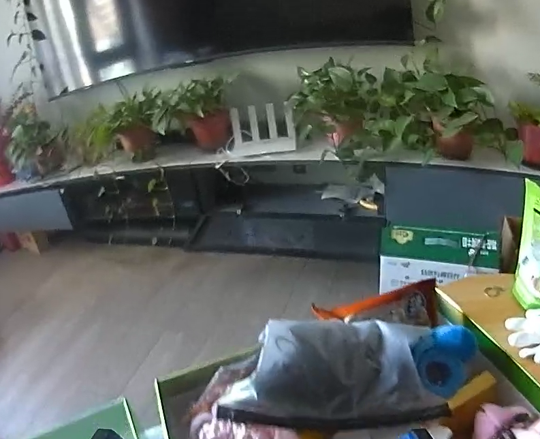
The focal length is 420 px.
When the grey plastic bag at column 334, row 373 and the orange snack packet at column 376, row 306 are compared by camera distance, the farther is the orange snack packet.
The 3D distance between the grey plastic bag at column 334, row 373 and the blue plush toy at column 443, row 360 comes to 9.6 cm.
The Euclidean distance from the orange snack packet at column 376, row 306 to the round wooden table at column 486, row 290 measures 42.5 cm.
